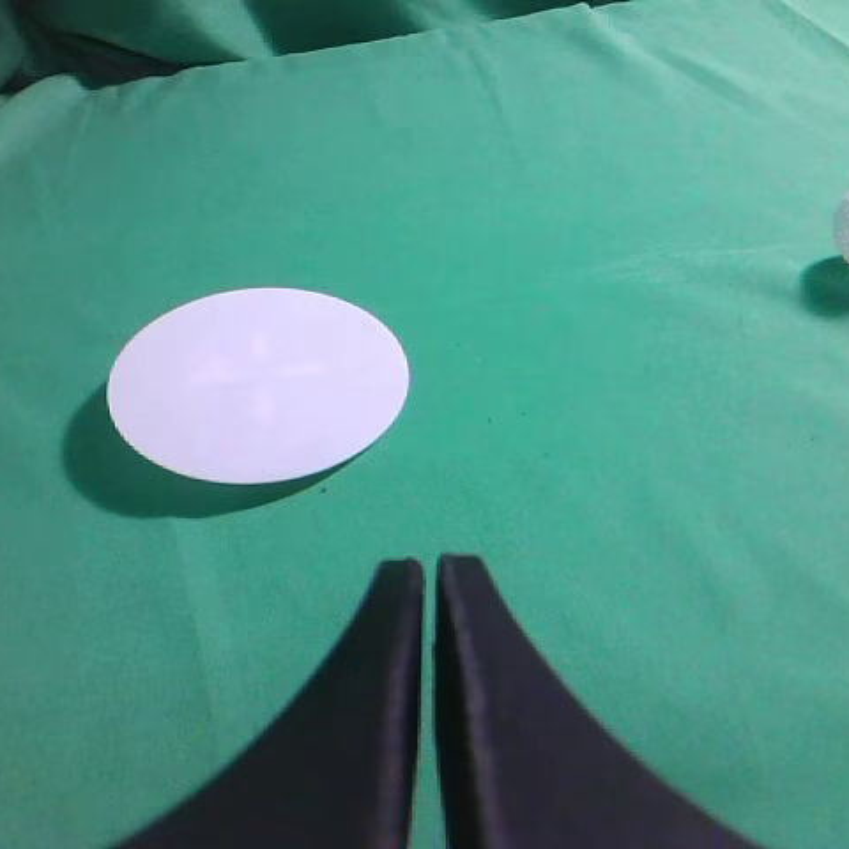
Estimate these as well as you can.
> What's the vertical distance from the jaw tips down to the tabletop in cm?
The drop is 11.6 centimetres.
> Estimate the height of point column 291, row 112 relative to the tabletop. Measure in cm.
It's 0.0 centimetres up.
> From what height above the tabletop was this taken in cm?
The camera is at 21.7 centimetres.
